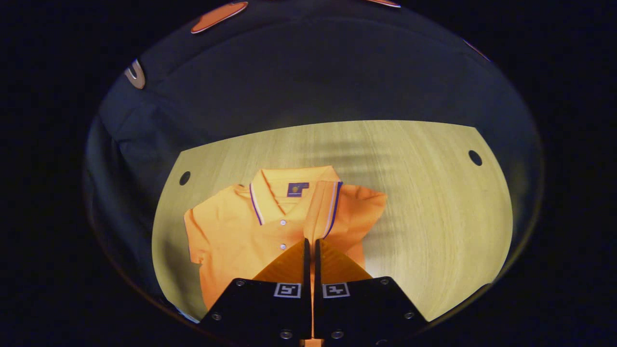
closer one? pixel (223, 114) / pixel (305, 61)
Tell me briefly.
Comparing pixel (223, 114) with pixel (305, 61), the nearer to the camera is pixel (305, 61).
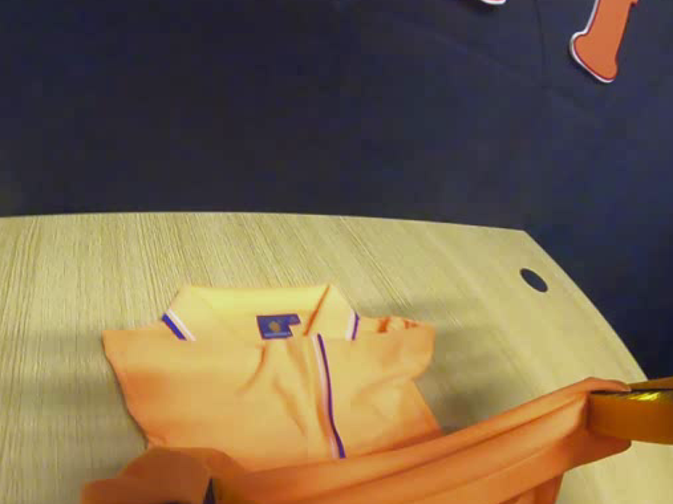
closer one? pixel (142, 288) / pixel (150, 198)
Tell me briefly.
Comparing pixel (142, 288) with pixel (150, 198), the nearer to the camera is pixel (142, 288).
